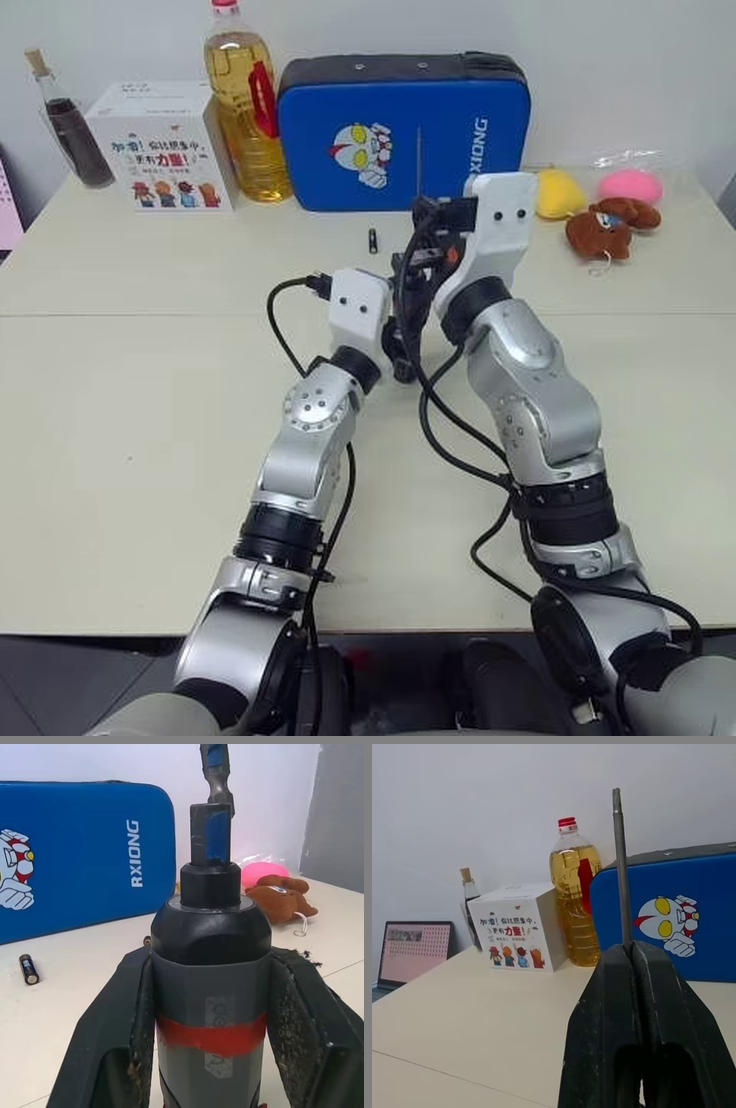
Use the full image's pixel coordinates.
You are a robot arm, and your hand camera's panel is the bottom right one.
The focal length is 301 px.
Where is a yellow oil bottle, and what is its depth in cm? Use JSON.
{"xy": [574, 902], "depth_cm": 52.8}
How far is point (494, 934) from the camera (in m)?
0.587
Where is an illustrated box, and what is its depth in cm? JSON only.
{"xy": [519, 926], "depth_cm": 55.5}
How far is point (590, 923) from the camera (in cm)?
52.8
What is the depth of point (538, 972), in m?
0.577
